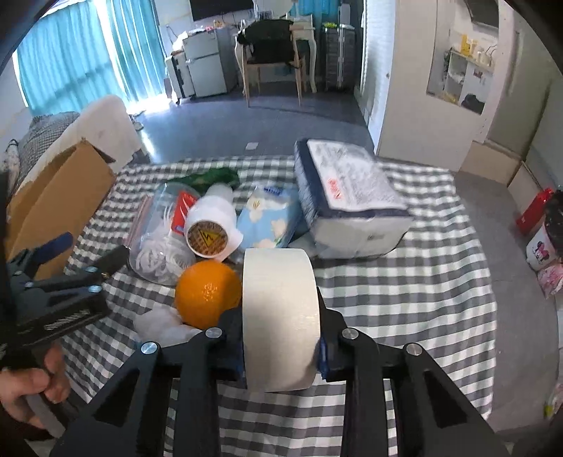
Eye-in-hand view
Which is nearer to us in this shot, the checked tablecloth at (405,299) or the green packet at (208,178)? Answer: The checked tablecloth.
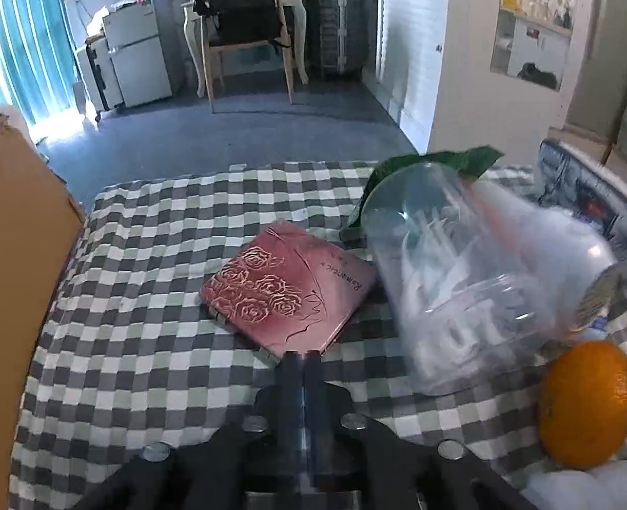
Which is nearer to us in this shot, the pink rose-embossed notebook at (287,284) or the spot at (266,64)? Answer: The pink rose-embossed notebook at (287,284).
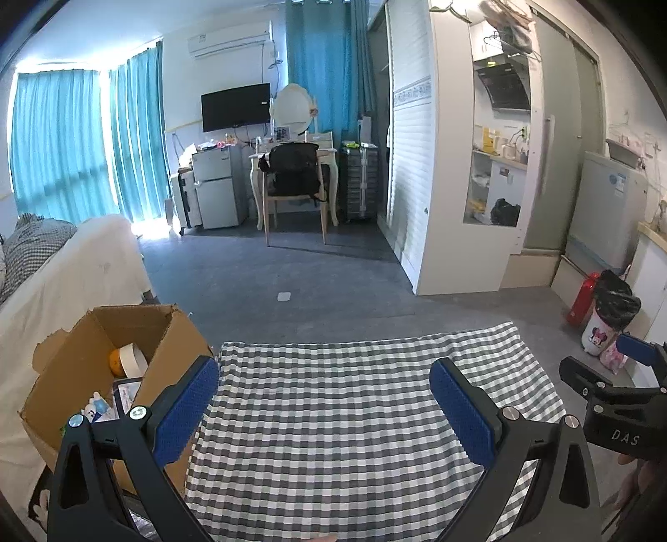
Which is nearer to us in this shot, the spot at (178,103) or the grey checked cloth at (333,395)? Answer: The grey checked cloth at (333,395).
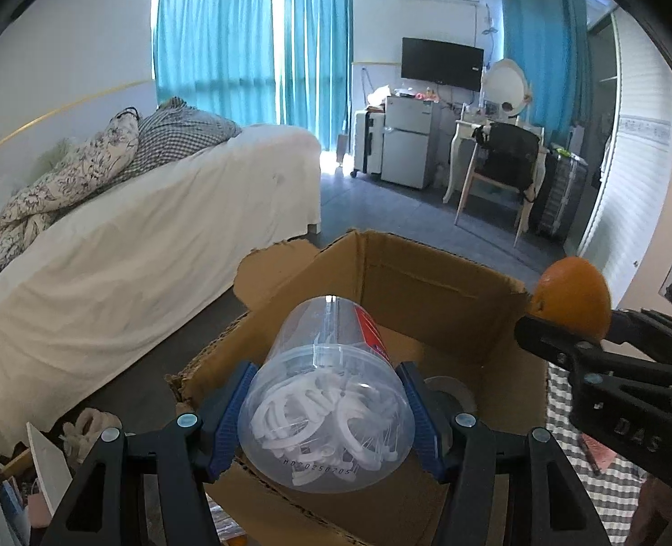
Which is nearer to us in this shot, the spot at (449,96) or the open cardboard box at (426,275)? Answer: The open cardboard box at (426,275).
